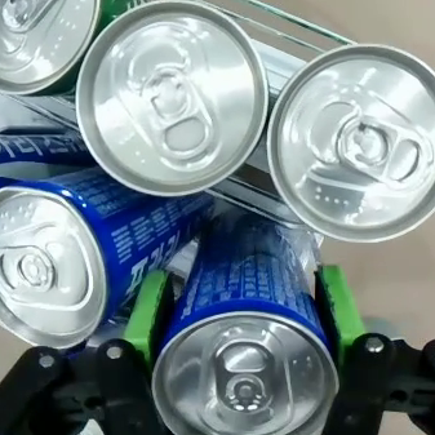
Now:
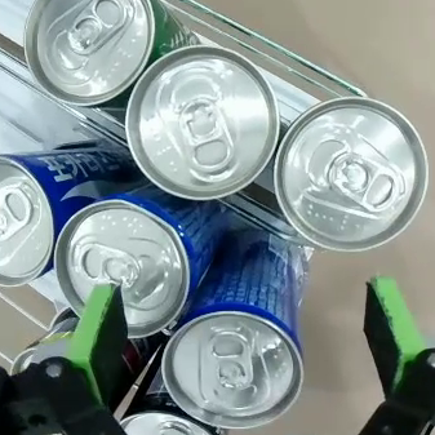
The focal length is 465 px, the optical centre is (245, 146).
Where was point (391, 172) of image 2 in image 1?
[415, 135]
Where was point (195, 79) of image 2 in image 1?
[157, 44]
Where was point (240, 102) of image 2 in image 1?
[216, 66]
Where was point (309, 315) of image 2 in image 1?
hidden
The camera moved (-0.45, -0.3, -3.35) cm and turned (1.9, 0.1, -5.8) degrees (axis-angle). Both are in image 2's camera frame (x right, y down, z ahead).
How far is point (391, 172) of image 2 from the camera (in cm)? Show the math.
In image 1: (415, 135)
Lens distortion: too large to triangulate
Estimated depth: about 15.2 cm
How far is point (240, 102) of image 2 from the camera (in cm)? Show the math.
In image 1: (216, 66)
Lens distortion: small
Without the rotation = (216, 66) rotated by (-1.9, -0.1, 5.8) degrees = (223, 79)
Shift in y = 79 - 102 = -23 px
Pixels from centre = 79 - 146 = -67 px
Depth = (focal length * move down - pixels from centre * move ahead) / shift = (465 * (-0.3) - (-67) * (-3.35)) / (-23) = (-139.5 - 224.45) / (-23) = -363.95 / (-23) = 15.8 cm
